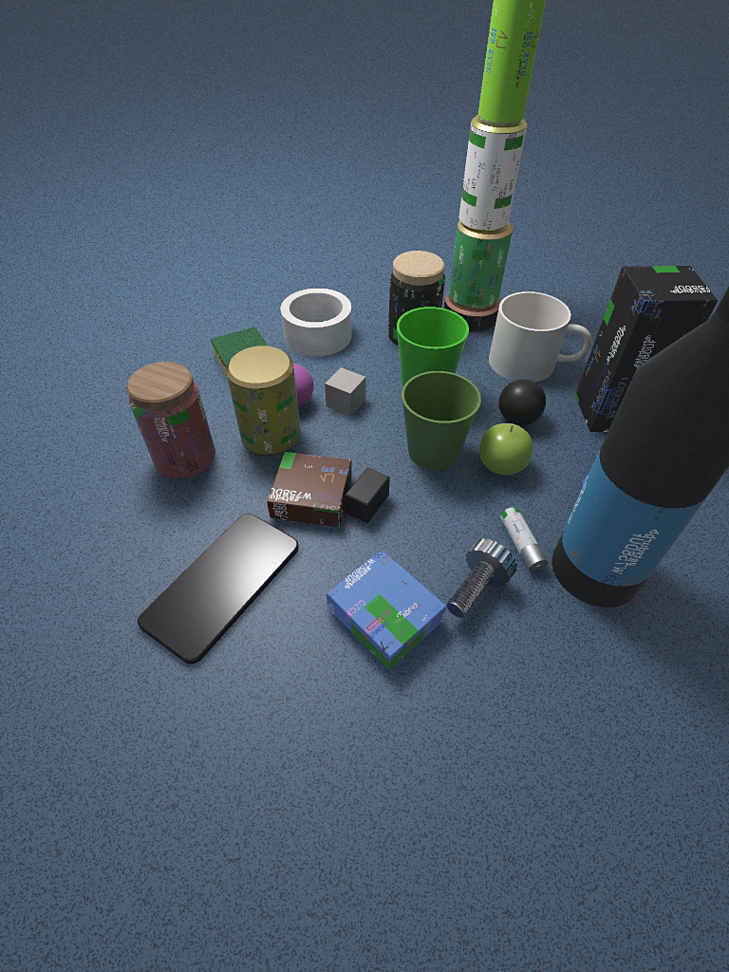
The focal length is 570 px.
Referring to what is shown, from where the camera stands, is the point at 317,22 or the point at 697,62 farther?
the point at 317,22

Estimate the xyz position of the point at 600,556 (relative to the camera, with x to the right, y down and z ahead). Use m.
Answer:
(0.209, 0.063, 0.504)

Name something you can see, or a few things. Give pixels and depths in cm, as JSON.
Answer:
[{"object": "jar", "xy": [171, 419], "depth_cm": 58.8}]

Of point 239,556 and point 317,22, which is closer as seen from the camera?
point 239,556

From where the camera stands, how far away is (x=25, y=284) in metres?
0.936

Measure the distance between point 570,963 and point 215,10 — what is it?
9.937ft

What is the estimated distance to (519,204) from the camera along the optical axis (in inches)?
44.81

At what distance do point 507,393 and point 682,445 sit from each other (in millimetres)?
315

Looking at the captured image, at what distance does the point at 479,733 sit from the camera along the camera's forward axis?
47.7 centimetres

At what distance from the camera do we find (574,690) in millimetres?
501

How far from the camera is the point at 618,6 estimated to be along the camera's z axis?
2378 mm

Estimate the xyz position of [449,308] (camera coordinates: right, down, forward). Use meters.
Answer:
(0.126, -0.262, 0.842)

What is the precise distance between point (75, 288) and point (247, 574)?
65.3 centimetres

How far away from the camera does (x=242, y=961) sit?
1.250 feet

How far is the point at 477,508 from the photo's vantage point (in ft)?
2.078

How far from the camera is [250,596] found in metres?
0.551

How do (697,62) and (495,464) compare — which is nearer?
(495,464)

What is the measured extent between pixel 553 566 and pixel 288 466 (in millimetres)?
301
